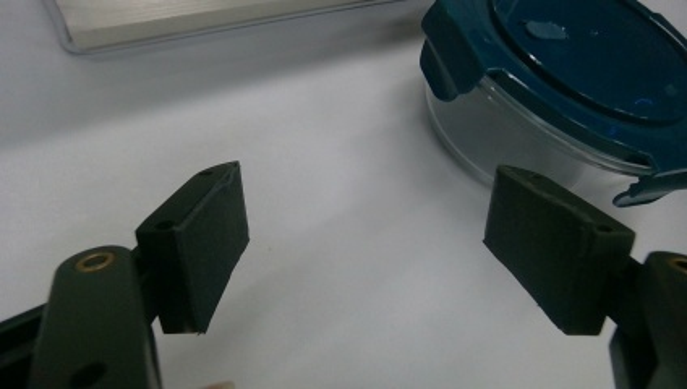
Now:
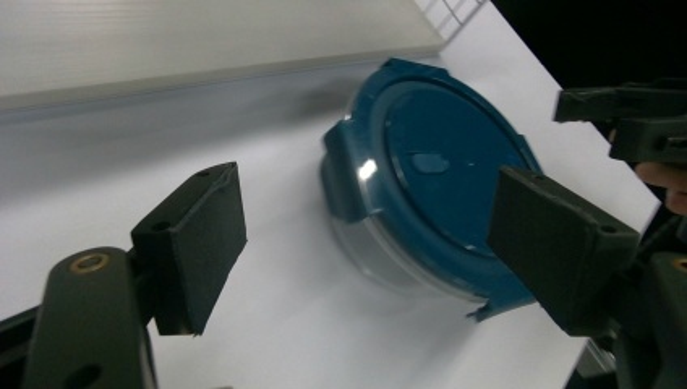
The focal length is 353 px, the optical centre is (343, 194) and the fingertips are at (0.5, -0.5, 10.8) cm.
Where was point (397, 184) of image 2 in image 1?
[511, 48]
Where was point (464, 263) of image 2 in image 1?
[623, 127]
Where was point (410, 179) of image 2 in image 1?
[527, 44]
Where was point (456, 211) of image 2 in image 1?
[592, 75]
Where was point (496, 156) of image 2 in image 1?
[624, 26]
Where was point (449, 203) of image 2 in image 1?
[581, 67]
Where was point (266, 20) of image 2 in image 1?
out of view
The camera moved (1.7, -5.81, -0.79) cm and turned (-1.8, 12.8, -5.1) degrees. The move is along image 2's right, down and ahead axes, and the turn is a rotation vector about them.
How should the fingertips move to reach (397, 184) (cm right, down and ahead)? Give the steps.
In image 1: (511, 48)
Lens distortion: small
With the camera's turn undone = (511, 48) rotated by (1.8, -12.8, 5.1) degrees = (435, 58)
Parallax in y = 58 - 184 = -126 px
Pixels from centre = 58 - 194 = -136 px
Depth = (focal length * move down - pixels from centre * move ahead) / parallax = (353 * (-5.81) - (-136) * (-0.79)) / (-126) = (-2050.93 - 107.44) / (-126) = -2158.37 / (-126) = 17.1 cm
Right of the camera = (x - centre x) * depth / focal length = (397 - 343) * 17.1 / 353 = 2.6 cm
Down from the camera = (y - centre y) * depth / focal length = (184 - 194) * 17.1 / 353 = -0.5 cm
From the fingertips = (right, down, depth) - fingertips = (2.6, -0.5, 17.1) - (0.5, -0.5, 10.8) = (2.1, 0.0, 6.3) cm
Between the fingers? no
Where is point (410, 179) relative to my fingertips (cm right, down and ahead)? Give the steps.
In image 1: (527, 44)
Lens distortion: small
With the camera's turn undone = (527, 44) rotated by (1.8, -12.8, 5.1) degrees = (449, 57)
Parallax in y = 57 - 179 = -122 px
Pixels from centre = 57 - 194 = -137 px
Depth = (focal length * move down - pixels from centre * move ahead) / parallax = (353 * (-5.81) - (-137) * (-0.79)) / (-122) = (-2050.93 - 108.23) / (-122) = -2159.16 / (-122) = 17.7 cm
Right of the camera = (x - centre x) * depth / focal length = (410 - 343) * 17.7 / 353 = 3.4 cm
Down from the camera = (y - centre y) * depth / focal length = (179 - 194) * 17.7 / 353 = -0.8 cm
From the fingertips = (right, down, depth) - fingertips = (3.4, -0.8, 17.7) - (0.5, -0.5, 10.8) = (2.9, -0.3, 6.9) cm
Between the fingers? no
